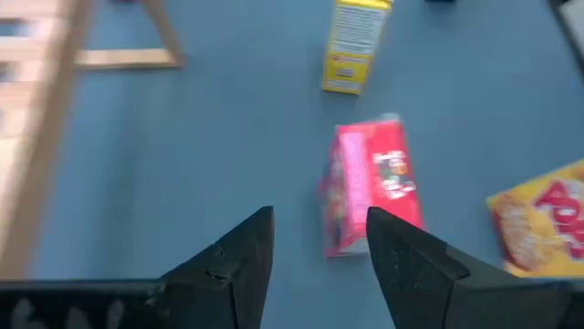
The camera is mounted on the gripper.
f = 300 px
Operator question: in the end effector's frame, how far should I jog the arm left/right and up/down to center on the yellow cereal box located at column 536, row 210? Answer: right 0.181 m, then down 0.056 m
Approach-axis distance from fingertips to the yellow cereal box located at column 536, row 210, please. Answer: 0.110 m
